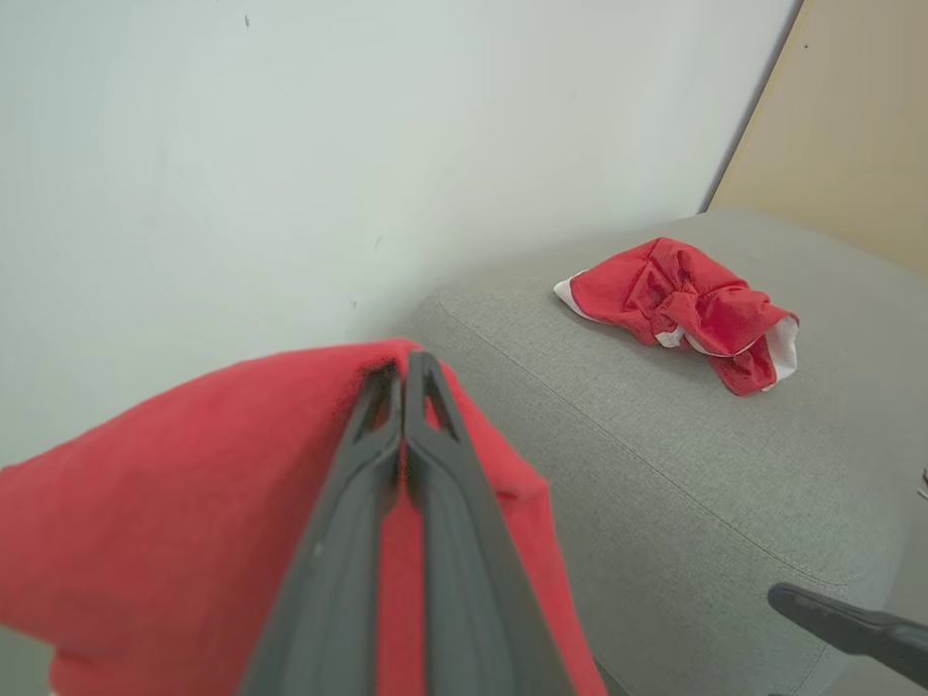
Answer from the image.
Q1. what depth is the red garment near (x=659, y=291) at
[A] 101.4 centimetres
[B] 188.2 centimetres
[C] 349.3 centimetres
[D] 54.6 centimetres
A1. [D]

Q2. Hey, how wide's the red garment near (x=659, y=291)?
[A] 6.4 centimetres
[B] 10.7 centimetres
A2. [B]

